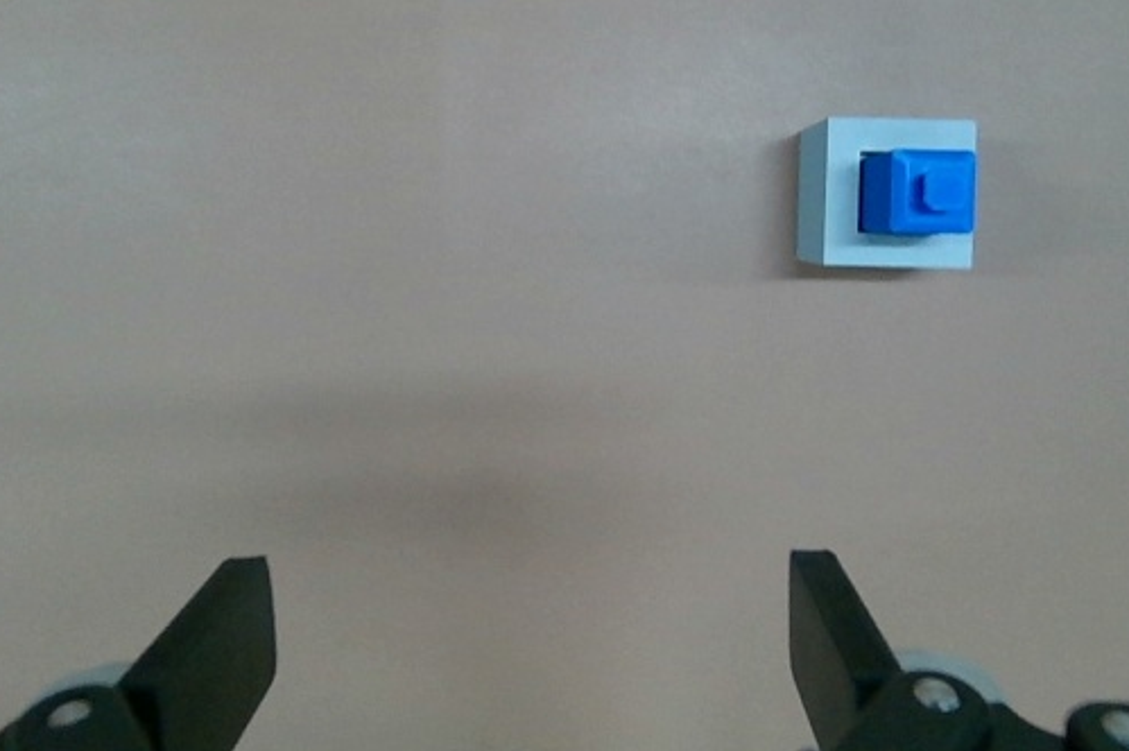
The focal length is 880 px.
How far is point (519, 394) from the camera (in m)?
0.614
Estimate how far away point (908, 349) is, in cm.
61.0
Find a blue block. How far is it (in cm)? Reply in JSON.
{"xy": [917, 191], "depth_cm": 46.9}
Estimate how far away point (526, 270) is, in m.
0.611
